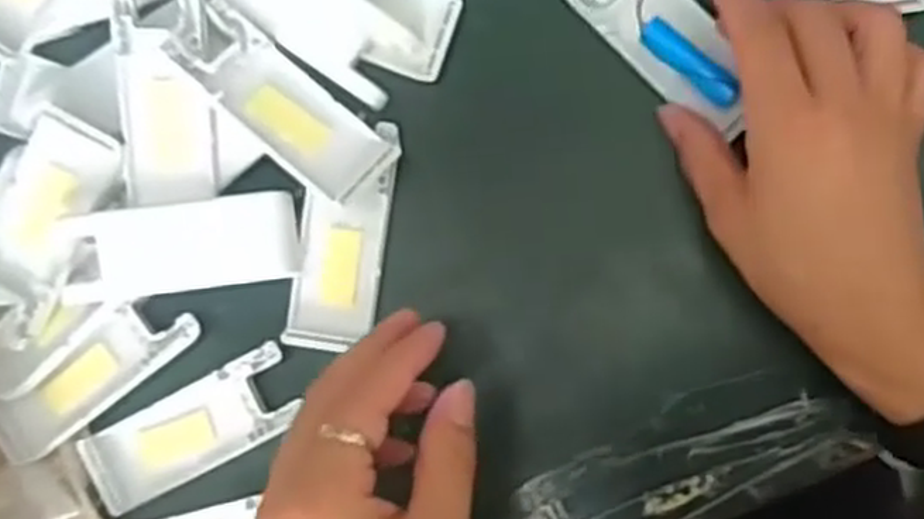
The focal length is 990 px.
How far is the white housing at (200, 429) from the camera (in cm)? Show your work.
Endpoints: (80, 461), (282, 355)
Physical size ≈ 10.5 cm
Size in the image = sqrt((282 - 80)^2 + (461 - 355)^2) = 228 px
Depth = focal length * physical size / size in the image = 990 * 10.5 / 228 = 45.6 cm
